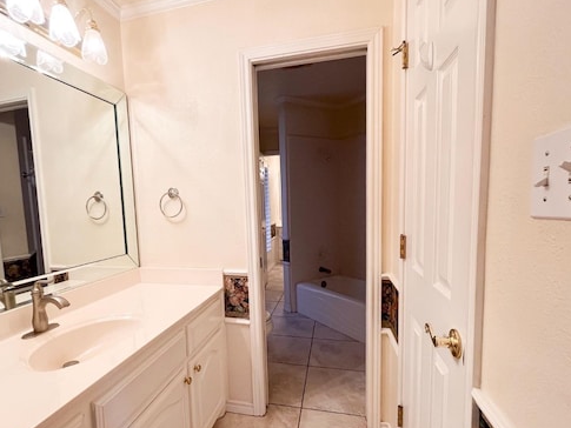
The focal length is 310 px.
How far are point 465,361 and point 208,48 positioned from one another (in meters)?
1.79

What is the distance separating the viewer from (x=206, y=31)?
5.63 feet

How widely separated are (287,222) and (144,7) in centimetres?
223

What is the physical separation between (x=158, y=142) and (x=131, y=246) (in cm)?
64

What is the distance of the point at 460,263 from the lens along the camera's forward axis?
2.47 ft

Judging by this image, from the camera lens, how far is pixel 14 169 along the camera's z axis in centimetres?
119

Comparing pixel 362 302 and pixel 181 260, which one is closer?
pixel 181 260

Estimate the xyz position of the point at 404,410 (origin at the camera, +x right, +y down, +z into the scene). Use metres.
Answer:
(0.50, 0.84, 1.31)

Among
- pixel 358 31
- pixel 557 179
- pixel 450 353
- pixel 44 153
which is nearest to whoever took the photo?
pixel 557 179

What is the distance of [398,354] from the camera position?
1421mm

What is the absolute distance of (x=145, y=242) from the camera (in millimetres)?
1816

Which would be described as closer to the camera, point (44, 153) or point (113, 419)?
point (113, 419)

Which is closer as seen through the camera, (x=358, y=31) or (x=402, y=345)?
(x=402, y=345)

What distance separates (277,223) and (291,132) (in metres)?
3.19

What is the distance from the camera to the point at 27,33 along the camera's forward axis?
123 centimetres

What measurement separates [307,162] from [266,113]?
0.80 meters

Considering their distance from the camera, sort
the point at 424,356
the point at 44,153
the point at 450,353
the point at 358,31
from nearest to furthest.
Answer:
the point at 450,353
the point at 424,356
the point at 44,153
the point at 358,31

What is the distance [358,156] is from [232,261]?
8.03ft

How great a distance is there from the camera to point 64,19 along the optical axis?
1.30m

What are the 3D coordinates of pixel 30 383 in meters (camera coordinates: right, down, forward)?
(-0.71, 0.47, 0.76)

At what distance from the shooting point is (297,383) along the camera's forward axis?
2.11 meters

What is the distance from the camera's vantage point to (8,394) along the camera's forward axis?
710 mm

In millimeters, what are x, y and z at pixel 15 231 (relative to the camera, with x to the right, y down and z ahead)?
(-1130, 71, 1172)
